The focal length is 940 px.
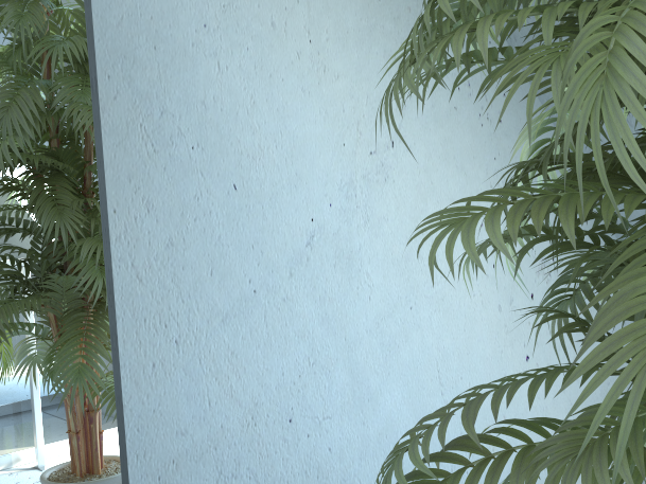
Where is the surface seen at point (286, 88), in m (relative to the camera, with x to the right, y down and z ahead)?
(-0.08, -0.34, 2.05)

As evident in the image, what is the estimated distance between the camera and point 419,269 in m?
2.30

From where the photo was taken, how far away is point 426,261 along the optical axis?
231 centimetres

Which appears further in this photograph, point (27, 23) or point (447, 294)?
point (447, 294)

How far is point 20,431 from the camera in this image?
1.72m

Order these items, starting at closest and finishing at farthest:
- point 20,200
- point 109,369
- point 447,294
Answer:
1. point 20,200
2. point 109,369
3. point 447,294

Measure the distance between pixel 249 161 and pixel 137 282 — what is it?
0.36m

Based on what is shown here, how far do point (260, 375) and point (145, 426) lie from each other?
0.91ft

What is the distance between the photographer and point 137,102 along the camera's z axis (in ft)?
6.02

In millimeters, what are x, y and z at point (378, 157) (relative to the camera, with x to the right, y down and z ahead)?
(131, -201, 2216)

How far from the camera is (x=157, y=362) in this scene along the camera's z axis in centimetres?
186

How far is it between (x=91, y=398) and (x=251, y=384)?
0.35 metres

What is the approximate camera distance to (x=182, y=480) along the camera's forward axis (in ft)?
6.24

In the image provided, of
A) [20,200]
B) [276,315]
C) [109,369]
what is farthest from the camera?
[276,315]

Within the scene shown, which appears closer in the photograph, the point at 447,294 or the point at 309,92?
the point at 309,92

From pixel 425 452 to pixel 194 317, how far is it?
35.7 inches

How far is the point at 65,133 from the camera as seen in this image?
1.76 m

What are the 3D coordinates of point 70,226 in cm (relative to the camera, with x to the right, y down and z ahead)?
(-47, -3, 177)

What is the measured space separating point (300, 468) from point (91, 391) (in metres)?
0.52

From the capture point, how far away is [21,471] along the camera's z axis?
1.72 meters

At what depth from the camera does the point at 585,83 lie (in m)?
0.81

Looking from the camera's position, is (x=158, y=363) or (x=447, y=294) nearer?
(x=158, y=363)

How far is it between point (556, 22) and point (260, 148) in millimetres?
875
